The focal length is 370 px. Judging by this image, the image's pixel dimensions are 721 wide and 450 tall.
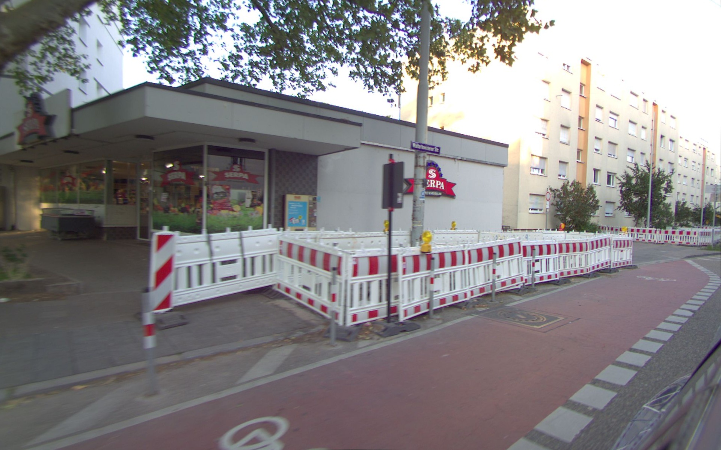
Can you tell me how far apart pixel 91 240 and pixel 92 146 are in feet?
9.29

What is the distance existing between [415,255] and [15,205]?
18.4 metres

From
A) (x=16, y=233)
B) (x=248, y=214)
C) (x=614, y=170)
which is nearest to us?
(x=248, y=214)

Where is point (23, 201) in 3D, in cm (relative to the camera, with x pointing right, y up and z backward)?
(-1416, 80, -1591)

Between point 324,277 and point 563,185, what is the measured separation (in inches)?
1044

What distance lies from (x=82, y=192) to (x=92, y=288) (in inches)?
348

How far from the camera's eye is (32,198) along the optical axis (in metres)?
16.1

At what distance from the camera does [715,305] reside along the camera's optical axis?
22.6 feet

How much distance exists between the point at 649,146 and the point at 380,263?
159 feet

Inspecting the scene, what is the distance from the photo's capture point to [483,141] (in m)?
14.7

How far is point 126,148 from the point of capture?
1069cm

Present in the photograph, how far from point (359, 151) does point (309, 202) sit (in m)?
2.41

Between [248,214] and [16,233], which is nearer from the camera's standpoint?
[248,214]

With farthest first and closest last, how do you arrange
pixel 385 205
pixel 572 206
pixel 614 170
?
pixel 614 170, pixel 572 206, pixel 385 205

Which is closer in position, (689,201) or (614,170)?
(614,170)

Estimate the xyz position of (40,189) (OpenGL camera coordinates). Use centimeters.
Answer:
(-1371, 132, -1619)

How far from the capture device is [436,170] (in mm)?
13144

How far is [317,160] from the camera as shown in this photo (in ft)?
34.4

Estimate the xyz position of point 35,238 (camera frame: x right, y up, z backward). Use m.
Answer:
(-10.11, -0.54, -11.78)

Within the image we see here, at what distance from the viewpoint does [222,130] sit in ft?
25.6

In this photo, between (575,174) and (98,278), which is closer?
(98,278)

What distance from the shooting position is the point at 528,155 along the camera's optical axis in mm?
26346

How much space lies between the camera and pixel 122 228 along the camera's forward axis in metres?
12.6
